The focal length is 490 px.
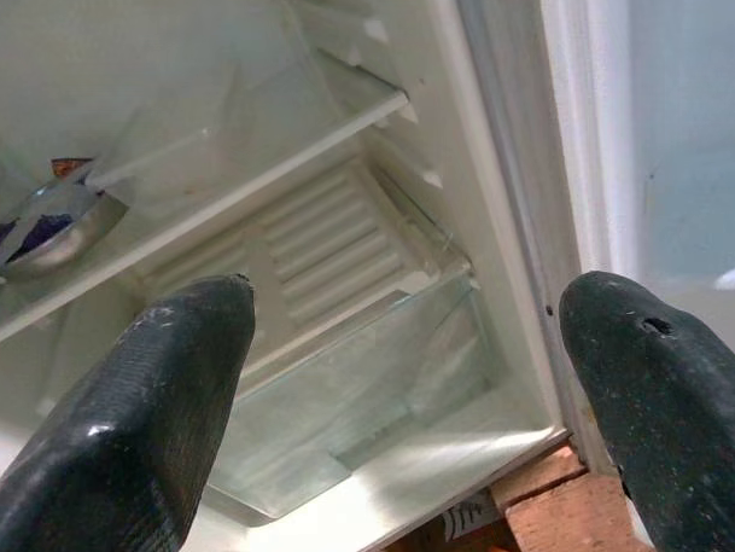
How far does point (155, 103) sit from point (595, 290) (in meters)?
0.505

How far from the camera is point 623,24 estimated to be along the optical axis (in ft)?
0.450

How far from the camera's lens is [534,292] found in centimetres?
37.9

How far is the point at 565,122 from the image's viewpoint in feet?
0.551

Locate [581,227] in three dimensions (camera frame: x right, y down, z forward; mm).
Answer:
(86, -19, 196)

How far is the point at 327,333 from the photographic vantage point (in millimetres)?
467

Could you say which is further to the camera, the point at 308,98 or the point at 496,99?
the point at 308,98

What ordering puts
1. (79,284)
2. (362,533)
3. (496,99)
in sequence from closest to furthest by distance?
1. (496,99)
2. (79,284)
3. (362,533)

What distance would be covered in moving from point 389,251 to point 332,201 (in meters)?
0.131

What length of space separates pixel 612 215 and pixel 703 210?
2.52 inches

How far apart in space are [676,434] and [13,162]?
0.617 meters

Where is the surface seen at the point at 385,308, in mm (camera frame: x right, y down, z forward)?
(17, 31, 465)

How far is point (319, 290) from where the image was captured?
49.2cm

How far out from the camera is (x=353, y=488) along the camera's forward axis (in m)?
0.614

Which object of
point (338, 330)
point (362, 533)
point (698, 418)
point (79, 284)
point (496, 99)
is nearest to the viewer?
point (698, 418)

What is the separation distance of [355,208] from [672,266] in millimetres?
382

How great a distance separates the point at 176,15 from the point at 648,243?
19.22 inches

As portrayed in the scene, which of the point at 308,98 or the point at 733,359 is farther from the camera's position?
the point at 308,98

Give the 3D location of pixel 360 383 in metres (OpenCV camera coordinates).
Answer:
(-0.008, 0.117, 0.534)

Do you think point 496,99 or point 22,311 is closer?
point 496,99

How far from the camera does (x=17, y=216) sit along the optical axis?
1.412ft

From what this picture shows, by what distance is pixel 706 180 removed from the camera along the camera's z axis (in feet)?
0.686

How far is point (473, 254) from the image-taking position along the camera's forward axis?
445 mm
